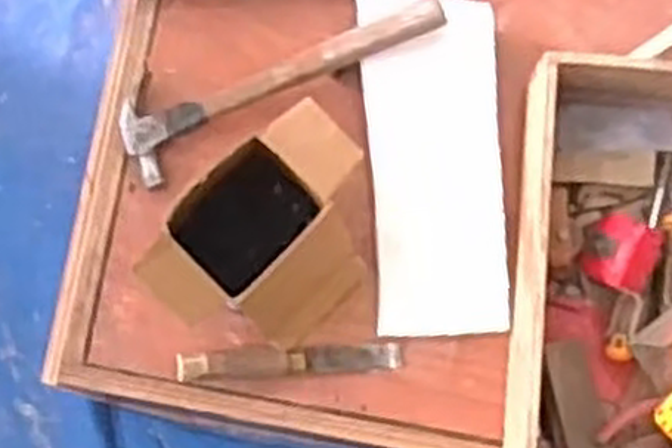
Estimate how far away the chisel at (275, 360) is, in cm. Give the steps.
Opposite edges: (176, 365), (402, 354)
True size ≈ 21.0 cm
Size in the image = sqrt((402 - 176)^2 + (365 - 354)^2) = 226 px
Focal length ≈ 1110 px
Depth = focal length * true size / size in the image = 1110 * 21.0 / 226 = 103.1 cm
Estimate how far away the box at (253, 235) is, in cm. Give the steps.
Opposite edges: (187, 322), (361, 148)
True size ≈ 21.8 cm
Size in the image = sqrt((361 - 187)^2 + (322 - 148)^2) = 246 px
Depth = focal length * true size / size in the image = 1110 * 21.8 / 246 = 98.4 cm
